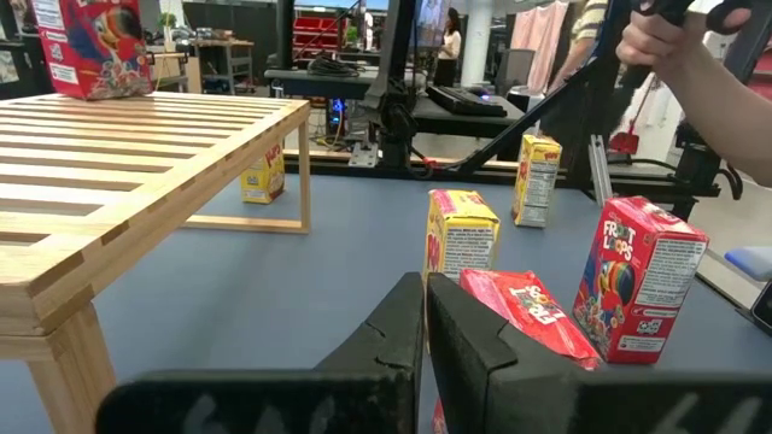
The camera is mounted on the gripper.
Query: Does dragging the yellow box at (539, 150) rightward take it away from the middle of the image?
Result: Yes.
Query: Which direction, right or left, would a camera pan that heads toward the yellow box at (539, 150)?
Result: Right.
